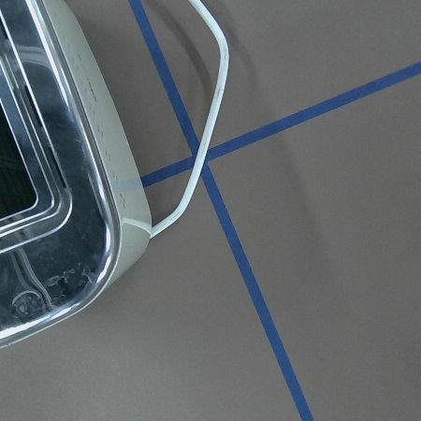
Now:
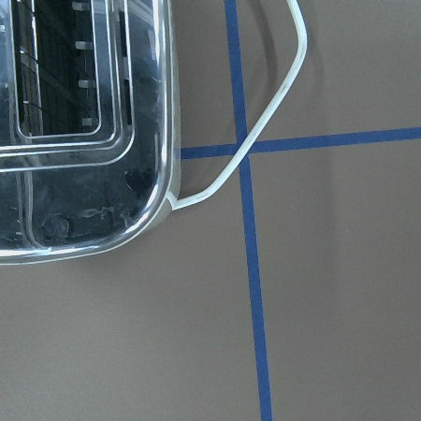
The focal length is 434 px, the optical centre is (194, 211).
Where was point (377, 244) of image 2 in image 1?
[354, 209]
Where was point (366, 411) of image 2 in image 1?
[394, 369]
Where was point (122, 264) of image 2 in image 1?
[120, 302]
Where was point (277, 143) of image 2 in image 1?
[230, 144]
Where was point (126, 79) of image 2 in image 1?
[49, 147]
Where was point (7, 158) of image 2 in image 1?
out of view
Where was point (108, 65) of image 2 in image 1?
[27, 139]
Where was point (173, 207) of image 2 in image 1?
[151, 234]
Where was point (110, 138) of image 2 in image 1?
[52, 206]
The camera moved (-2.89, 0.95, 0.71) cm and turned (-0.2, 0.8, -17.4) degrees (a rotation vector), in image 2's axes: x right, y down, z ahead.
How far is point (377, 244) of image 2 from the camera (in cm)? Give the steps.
Same point in image 1: (354, 209)
Lens distortion: small
With the camera's turn undone = (354, 209) rotated by (0.2, -0.8, 17.4) degrees = (341, 254)
Disparity in x = 341 - 377 = -36 px
Pixels from centre = 341 - 194 = 147 px
Depth = (focal length × move right - pixels from centre × move ahead) / disparity = (434 × (-2.89) - 147 × 0.71) / (-36) = (-1254.26 - 104.37) / (-36) = -1358.63 / (-36) = 37.7 cm
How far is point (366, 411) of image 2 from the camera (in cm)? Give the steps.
Same point in image 1: (394, 369)
Lens distortion: small
With the camera's turn undone = (394, 369) rotated by (0.2, -0.8, 17.4) degrees = (331, 418)
Disparity in x = 331 - 366 = -35 px
Pixels from centre = 331 - 194 = 137 px
Depth = (focal length × move right - pixels from centre × move ahead) / disparity = (434 × (-2.89) - 137 × 0.71) / (-35) = (-1254.26 - 97.27) / (-35) = -1351.53 / (-35) = 38.6 cm
